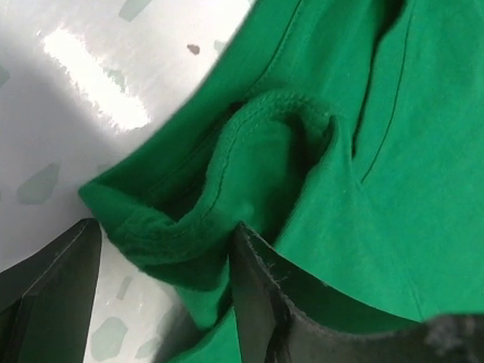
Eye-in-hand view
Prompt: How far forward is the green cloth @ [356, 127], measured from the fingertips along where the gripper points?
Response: 59 mm

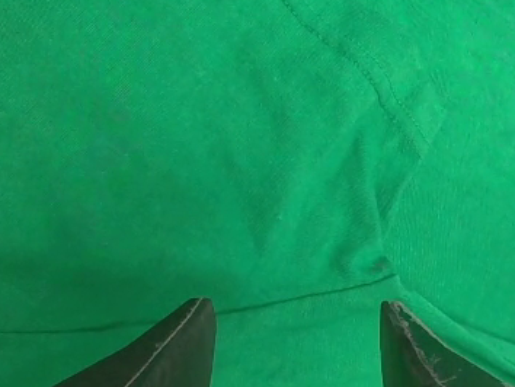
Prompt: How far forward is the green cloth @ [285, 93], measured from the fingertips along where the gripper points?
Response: 85 mm

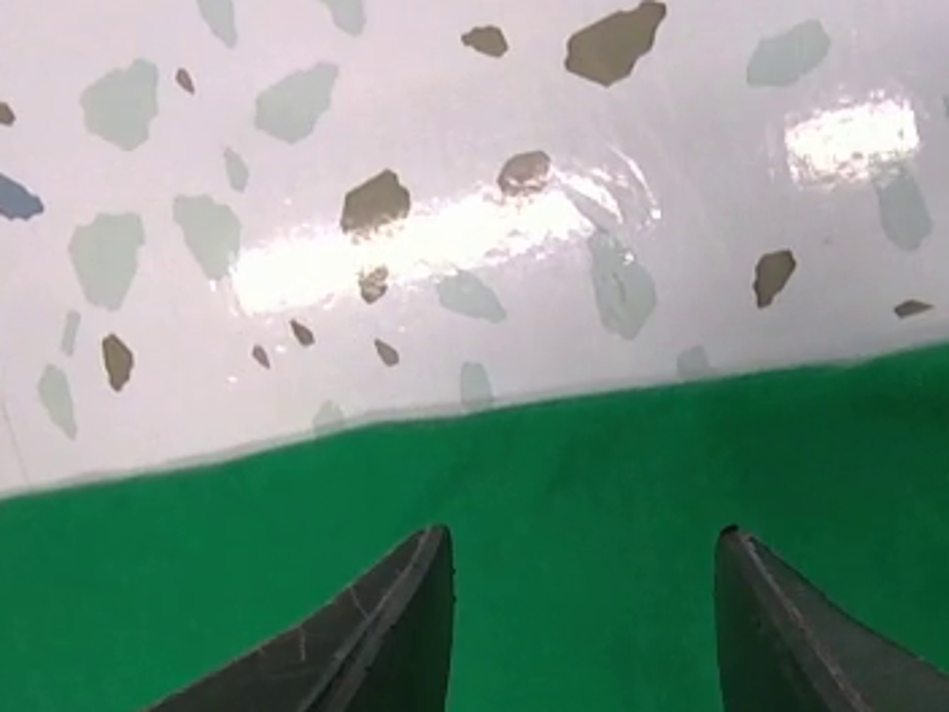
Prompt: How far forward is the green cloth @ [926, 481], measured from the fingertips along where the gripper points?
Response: 26 mm

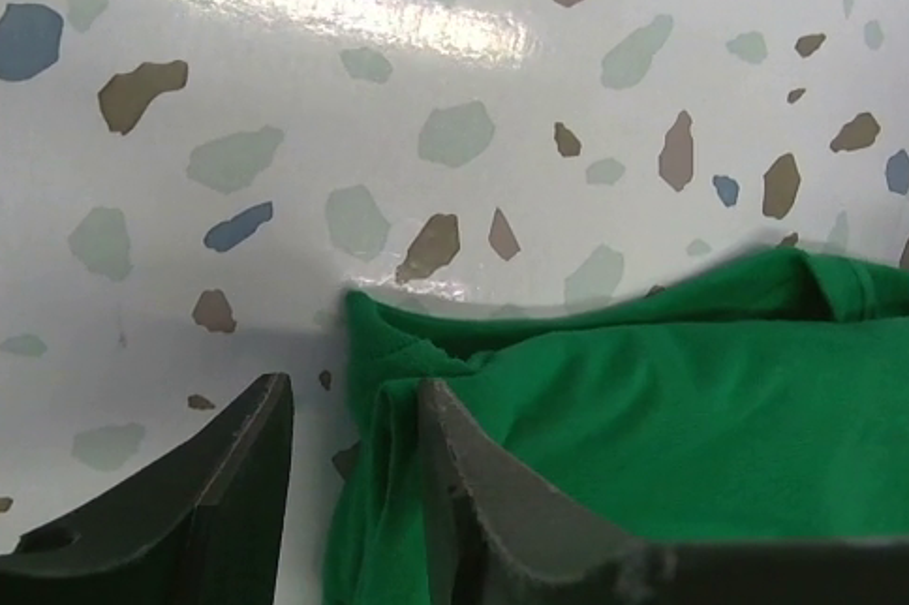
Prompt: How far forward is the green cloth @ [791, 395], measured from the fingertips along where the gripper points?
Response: 30 mm

